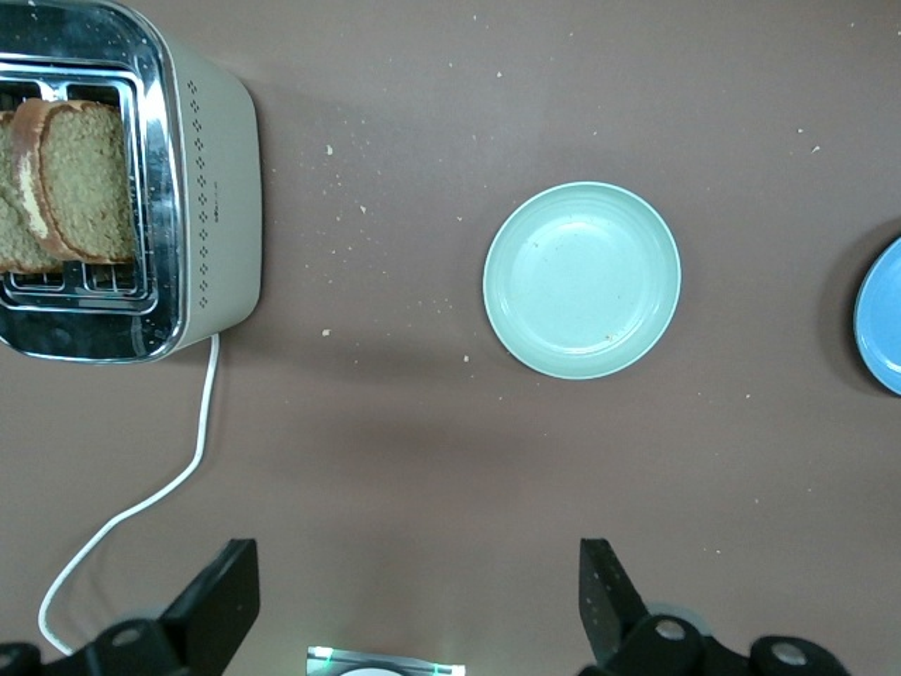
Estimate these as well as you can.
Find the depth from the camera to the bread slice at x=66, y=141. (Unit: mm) Close to 345 mm.
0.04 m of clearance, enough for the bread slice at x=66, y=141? No
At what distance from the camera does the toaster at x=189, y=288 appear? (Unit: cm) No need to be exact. I'd estimate 40 cm.
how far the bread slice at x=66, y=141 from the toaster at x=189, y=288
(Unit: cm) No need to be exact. ~12 cm
